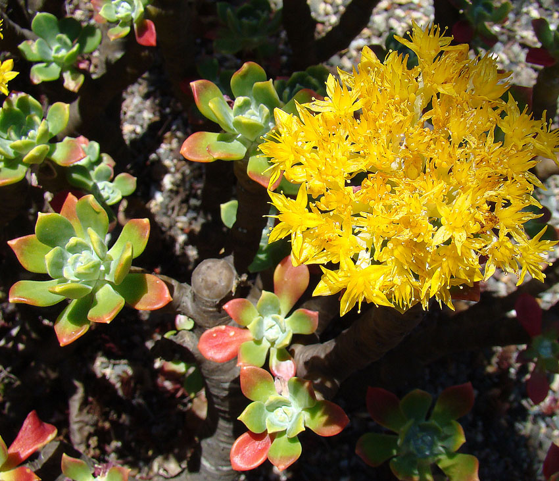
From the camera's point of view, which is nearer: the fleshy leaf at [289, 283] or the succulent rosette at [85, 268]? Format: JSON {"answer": "succulent rosette"}
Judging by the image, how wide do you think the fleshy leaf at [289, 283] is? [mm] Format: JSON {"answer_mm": 14}
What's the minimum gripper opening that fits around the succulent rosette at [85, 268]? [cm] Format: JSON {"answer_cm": 5.9}
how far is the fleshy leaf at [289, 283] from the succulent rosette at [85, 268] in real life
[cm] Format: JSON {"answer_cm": 7.9}
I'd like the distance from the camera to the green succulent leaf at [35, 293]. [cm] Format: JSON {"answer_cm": 24.0}
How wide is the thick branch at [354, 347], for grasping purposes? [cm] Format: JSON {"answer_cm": 1.5}
